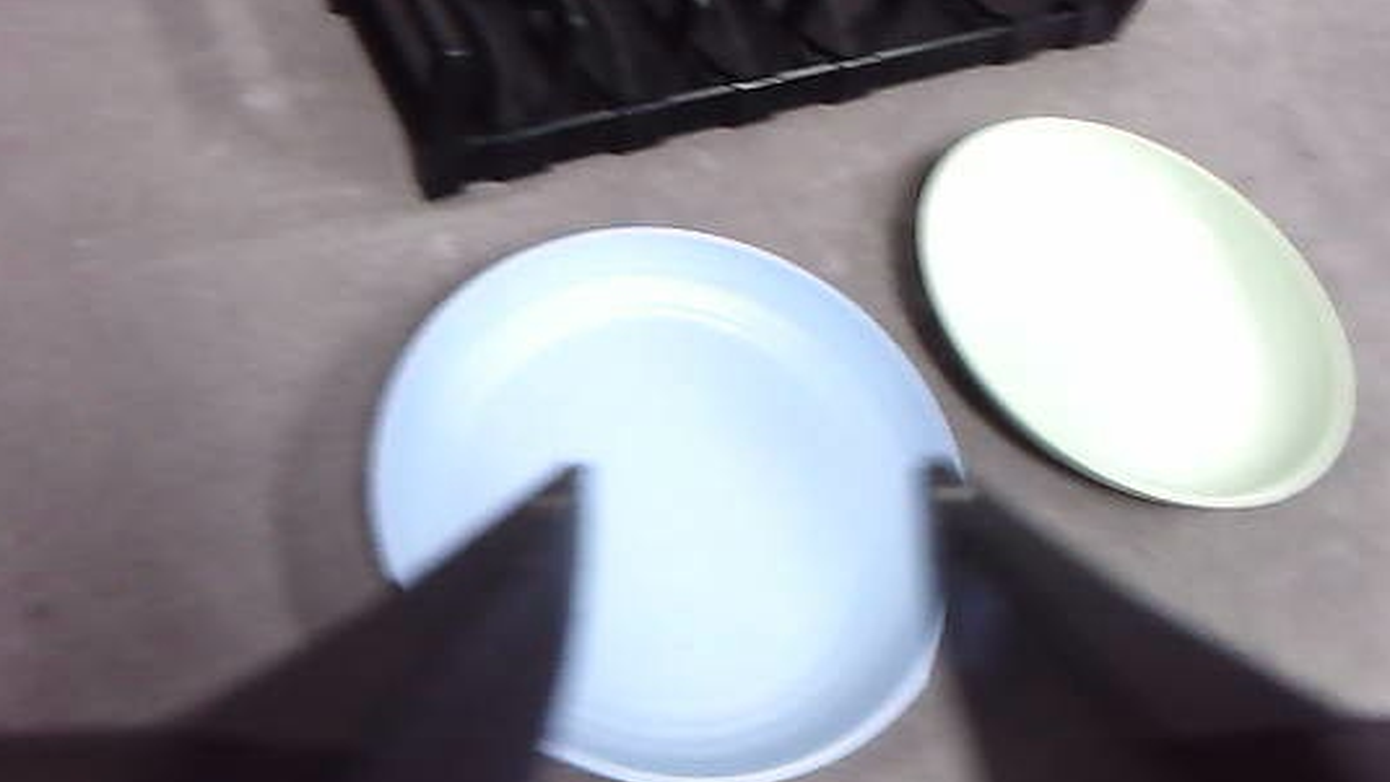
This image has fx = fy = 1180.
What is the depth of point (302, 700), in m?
0.082
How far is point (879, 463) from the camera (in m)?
0.431
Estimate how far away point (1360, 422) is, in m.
0.534
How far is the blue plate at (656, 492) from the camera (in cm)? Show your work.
Physical size ≈ 19.9 cm
Opposite edges: (473, 276), (885, 727)
Size in pixels = √((885 − 473)² + (727 − 276)²) = 611 px
Distance = focal length × physical size ÷ size in pixels = 1180 × 19.9 ÷ 611 = 38.4 cm
